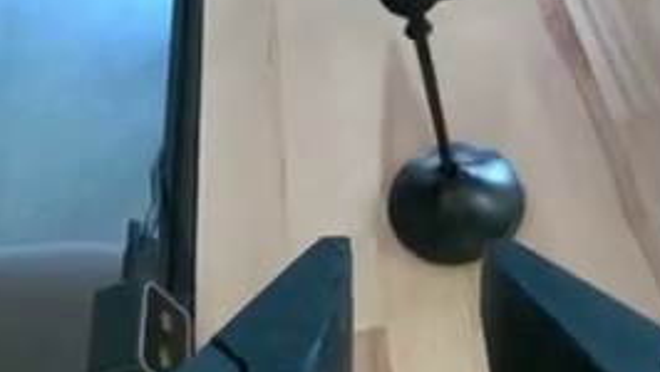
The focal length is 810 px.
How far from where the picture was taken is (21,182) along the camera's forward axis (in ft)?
5.487

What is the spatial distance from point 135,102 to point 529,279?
1.697 m

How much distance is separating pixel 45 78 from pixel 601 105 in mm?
1639

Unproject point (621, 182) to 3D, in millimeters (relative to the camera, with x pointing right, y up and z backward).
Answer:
(144, 2, -393)

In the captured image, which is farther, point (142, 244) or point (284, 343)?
point (142, 244)

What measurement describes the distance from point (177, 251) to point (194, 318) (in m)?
0.042

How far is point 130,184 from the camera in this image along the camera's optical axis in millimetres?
1596

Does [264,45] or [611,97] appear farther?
[264,45]

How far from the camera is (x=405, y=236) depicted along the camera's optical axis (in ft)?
1.311

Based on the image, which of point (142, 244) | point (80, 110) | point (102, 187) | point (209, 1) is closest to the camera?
point (142, 244)

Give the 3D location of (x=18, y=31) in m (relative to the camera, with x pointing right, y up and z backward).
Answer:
(-0.767, 0.384, -1.973)

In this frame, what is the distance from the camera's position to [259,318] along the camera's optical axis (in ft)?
0.263

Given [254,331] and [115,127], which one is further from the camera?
[115,127]

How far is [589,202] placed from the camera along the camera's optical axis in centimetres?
39.2

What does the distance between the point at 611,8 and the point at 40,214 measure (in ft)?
4.518

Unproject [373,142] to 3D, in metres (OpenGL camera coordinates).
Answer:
(0.024, 0.025, -0.445)

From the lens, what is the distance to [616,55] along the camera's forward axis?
17.24 inches

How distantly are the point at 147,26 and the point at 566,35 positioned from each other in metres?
1.536

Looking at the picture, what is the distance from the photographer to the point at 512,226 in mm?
388

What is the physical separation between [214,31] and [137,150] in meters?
1.159

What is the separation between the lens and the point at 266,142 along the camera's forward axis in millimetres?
464

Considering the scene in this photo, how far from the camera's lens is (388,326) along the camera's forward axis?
382mm

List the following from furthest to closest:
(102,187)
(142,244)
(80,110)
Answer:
1. (80,110)
2. (102,187)
3. (142,244)
